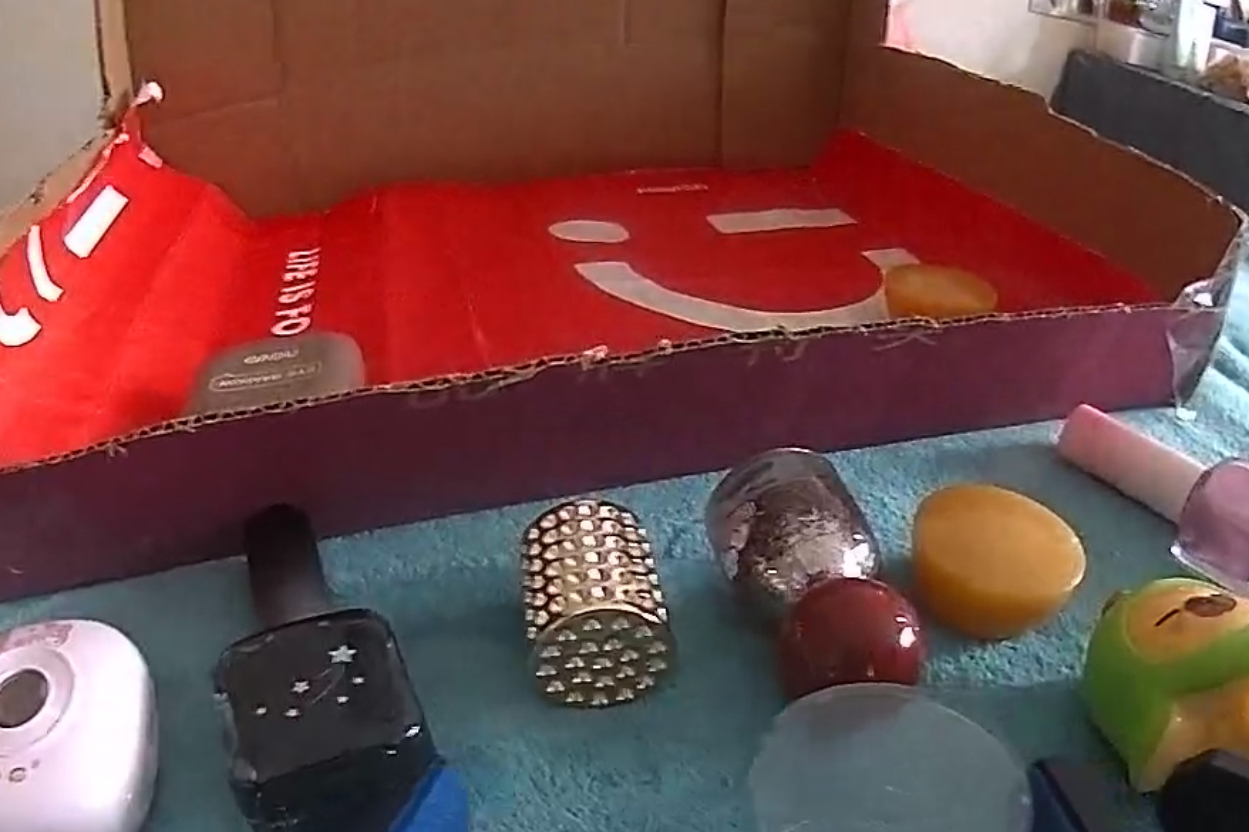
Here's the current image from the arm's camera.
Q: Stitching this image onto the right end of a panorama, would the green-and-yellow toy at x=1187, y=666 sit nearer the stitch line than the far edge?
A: No.
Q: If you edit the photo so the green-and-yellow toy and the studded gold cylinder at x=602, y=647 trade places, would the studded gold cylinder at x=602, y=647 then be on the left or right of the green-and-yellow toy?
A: Right.
